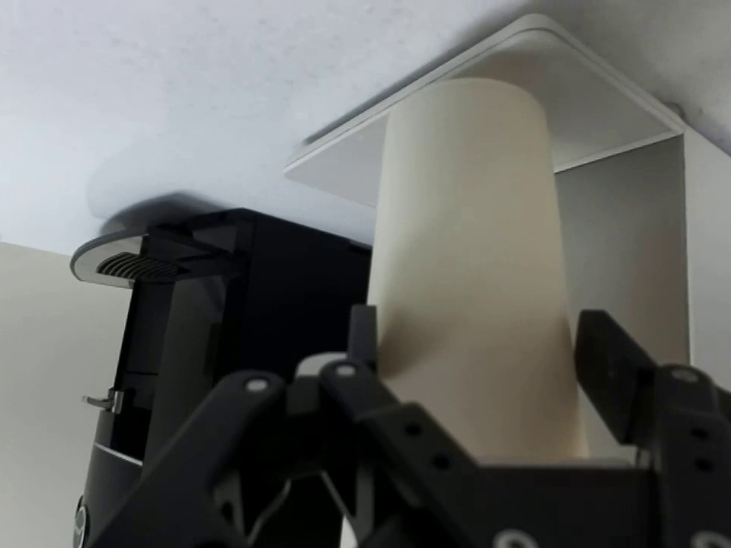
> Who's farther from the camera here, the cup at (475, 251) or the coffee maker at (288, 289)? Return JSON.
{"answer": "coffee maker"}
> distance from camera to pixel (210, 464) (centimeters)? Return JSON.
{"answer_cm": 9.2}
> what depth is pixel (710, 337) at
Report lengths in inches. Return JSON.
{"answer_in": 8.7}
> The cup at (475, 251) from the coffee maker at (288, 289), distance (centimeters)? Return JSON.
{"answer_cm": 32.3}
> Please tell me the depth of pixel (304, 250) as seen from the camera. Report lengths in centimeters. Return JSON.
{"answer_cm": 48.8}
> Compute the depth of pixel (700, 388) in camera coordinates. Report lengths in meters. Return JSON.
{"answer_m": 0.116}
